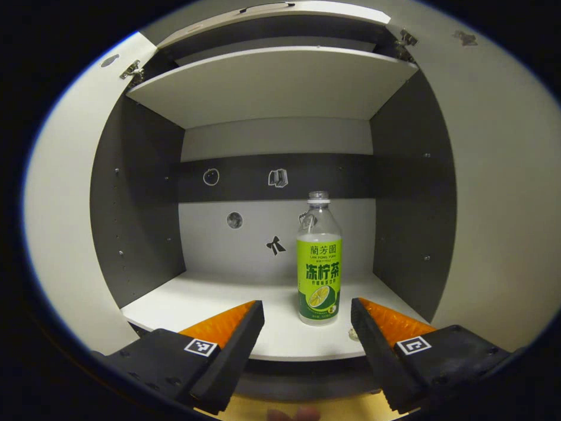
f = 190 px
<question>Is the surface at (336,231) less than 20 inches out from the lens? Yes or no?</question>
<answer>Yes.</answer>
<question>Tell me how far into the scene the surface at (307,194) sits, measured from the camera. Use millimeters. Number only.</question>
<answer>425</answer>
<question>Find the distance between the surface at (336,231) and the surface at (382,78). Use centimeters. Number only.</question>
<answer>31.3</answer>
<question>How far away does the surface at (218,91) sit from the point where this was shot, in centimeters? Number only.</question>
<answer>29.1</answer>
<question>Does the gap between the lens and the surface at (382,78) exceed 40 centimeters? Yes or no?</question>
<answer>No.</answer>
